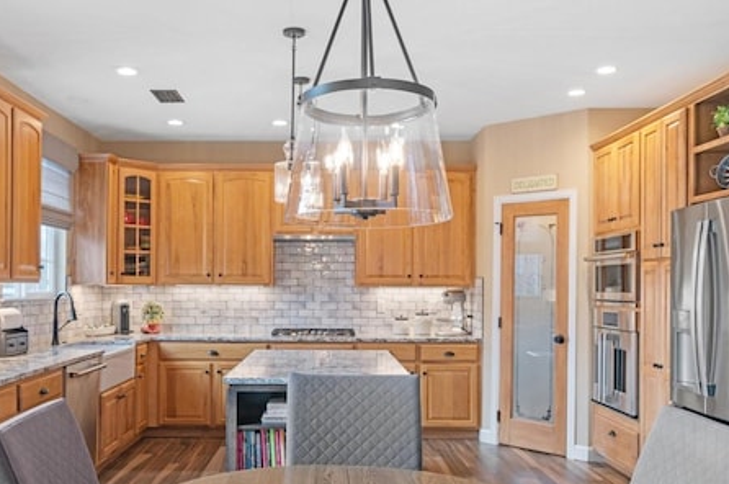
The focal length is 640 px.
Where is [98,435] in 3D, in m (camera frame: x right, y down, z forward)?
(-1.79, 1.30, 4.08)

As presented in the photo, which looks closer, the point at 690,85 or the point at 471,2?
the point at 471,2

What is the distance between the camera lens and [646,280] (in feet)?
13.8

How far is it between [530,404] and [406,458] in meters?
3.20

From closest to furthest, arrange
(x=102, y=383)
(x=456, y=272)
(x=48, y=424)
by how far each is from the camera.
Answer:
1. (x=48, y=424)
2. (x=102, y=383)
3. (x=456, y=272)

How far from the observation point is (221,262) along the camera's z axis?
5625mm

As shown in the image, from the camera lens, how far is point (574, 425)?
16.1 feet

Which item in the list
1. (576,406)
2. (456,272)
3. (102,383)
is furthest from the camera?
(456,272)

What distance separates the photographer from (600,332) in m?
4.72

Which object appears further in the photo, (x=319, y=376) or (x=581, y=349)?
(x=581, y=349)

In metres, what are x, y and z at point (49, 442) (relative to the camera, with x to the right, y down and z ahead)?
(-0.77, 0.49, 1.47)

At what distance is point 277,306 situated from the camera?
5.95m

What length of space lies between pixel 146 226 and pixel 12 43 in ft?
7.54

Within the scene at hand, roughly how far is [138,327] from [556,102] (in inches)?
159

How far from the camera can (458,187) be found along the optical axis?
228 inches

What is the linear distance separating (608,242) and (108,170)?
157 inches

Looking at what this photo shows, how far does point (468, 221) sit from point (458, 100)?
1.36 metres

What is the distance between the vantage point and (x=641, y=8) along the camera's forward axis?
3.29 metres

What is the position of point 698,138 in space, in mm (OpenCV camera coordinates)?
(1895, -583, 3852)

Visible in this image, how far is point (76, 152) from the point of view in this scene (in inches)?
203

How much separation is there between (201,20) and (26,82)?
1.68 metres

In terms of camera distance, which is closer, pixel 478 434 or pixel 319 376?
pixel 319 376

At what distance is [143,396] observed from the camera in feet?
16.5
